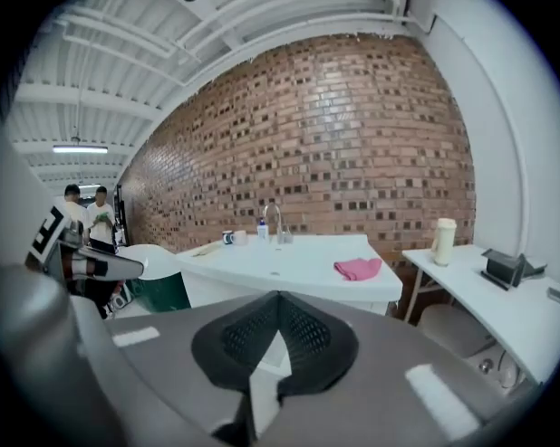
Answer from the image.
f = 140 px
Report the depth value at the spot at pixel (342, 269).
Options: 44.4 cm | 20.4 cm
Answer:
44.4 cm
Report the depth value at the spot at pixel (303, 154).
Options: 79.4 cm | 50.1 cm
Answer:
79.4 cm
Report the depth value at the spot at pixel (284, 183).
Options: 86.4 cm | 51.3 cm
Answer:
86.4 cm
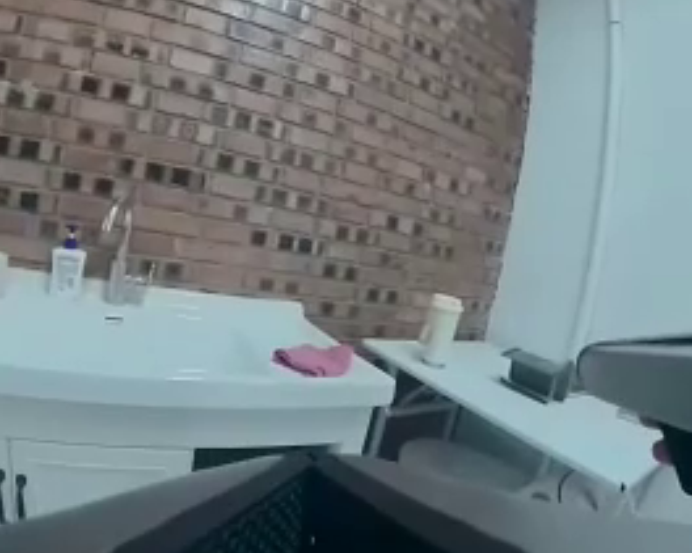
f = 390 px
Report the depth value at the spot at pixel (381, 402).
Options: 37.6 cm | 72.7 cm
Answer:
72.7 cm
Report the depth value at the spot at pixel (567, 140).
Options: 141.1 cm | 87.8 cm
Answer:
141.1 cm
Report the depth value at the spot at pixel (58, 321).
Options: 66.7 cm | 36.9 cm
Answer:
66.7 cm
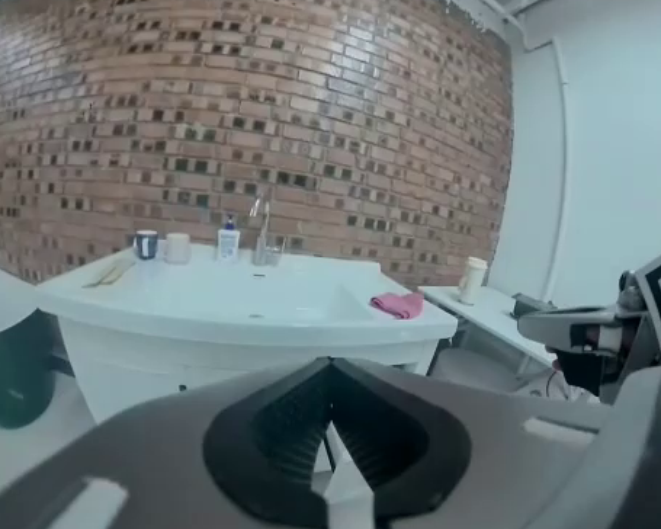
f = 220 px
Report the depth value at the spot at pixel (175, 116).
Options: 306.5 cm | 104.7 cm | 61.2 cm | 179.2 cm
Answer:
61.2 cm
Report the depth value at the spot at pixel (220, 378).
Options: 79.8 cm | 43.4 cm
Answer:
43.4 cm
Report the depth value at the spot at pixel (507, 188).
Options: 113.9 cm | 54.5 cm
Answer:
113.9 cm
